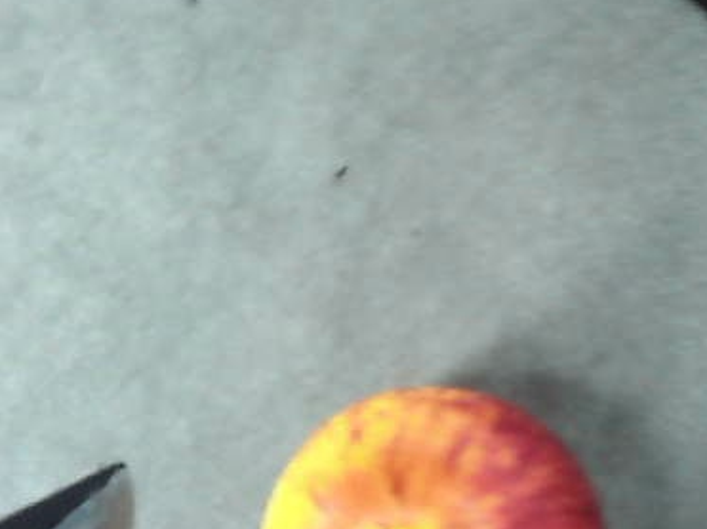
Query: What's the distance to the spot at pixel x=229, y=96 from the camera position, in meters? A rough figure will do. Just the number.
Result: 0.25
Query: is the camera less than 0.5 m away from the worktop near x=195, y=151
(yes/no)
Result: Yes
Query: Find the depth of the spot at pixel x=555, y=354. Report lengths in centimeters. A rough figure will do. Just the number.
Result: 21
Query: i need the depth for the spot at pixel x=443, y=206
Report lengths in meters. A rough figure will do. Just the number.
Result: 0.22
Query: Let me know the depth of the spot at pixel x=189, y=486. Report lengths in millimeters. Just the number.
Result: 225
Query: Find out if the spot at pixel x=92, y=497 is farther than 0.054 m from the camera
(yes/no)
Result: Yes
